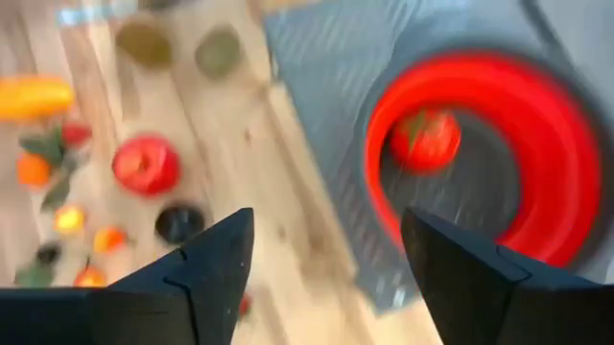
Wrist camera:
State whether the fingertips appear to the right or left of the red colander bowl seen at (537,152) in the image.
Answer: left
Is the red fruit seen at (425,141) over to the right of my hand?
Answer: Yes
